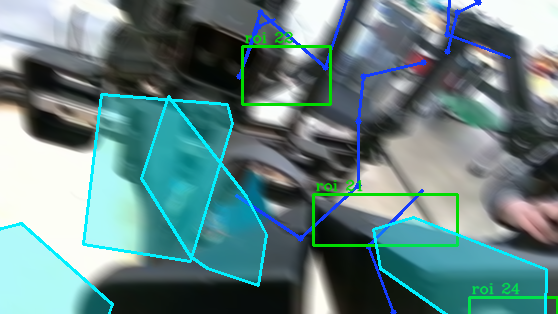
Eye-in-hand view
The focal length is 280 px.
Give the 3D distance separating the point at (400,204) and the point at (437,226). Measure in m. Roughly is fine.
~0.3 meters.
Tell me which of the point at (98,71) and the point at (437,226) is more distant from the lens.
The point at (437,226).
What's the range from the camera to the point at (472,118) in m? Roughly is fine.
~3.2 meters.
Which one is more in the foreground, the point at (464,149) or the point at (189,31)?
The point at (189,31).
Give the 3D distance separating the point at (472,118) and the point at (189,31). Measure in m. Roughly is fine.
~3.9 meters.
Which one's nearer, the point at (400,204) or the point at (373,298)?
The point at (373,298).
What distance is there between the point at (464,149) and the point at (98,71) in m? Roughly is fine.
~4.2 meters.
